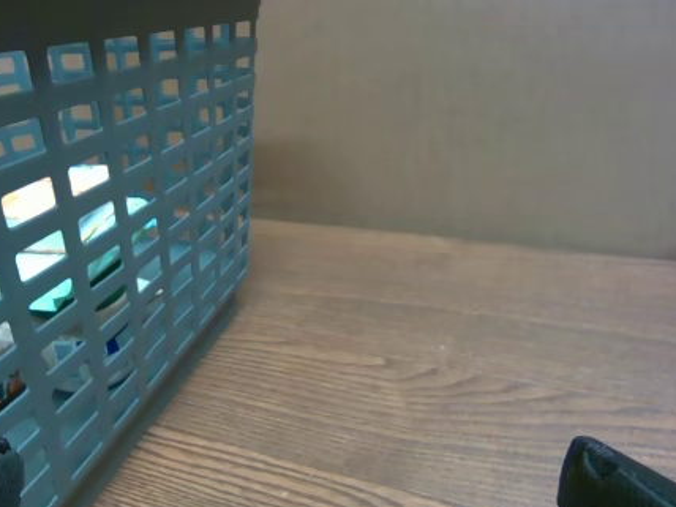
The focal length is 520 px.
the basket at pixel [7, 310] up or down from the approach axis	down
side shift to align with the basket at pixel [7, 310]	4.3 inches left
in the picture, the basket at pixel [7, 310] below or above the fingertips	above
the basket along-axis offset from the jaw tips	4.3 inches
